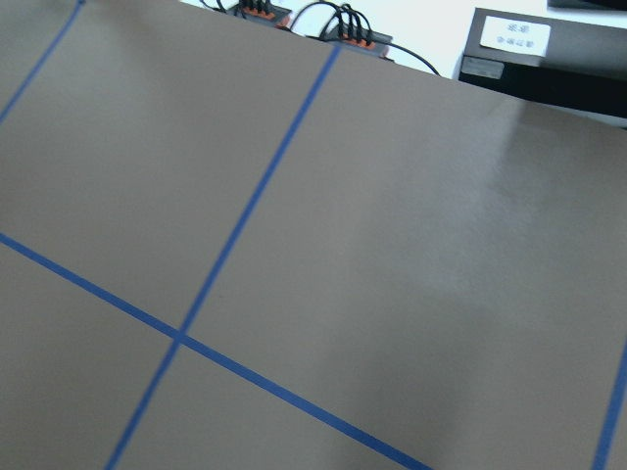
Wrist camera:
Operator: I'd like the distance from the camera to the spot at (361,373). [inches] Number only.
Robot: 19.6
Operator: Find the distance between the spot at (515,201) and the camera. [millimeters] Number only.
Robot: 515
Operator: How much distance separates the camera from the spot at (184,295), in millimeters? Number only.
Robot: 574
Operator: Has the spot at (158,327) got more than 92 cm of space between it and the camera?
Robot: no
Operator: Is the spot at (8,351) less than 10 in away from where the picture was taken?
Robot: no
